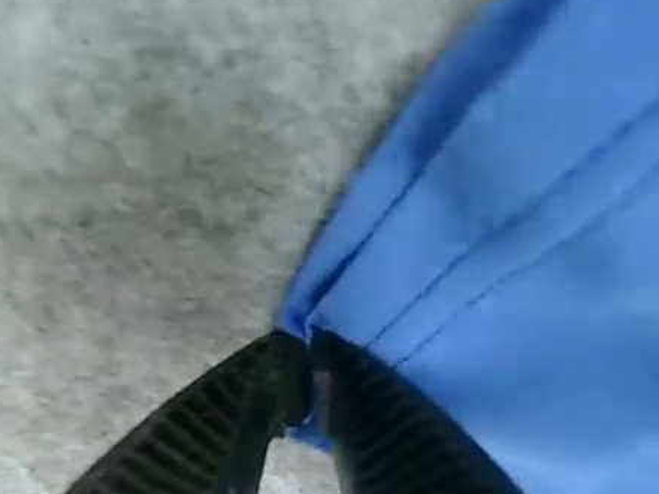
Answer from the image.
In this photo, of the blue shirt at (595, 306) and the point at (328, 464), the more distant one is the point at (328, 464).
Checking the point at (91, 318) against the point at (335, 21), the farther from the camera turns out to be the point at (91, 318).
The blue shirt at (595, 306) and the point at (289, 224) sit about 2 inches from each other.
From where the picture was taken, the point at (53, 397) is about 5 inches away.
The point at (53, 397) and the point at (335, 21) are 4 inches apart.
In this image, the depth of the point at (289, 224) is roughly 4 inches.
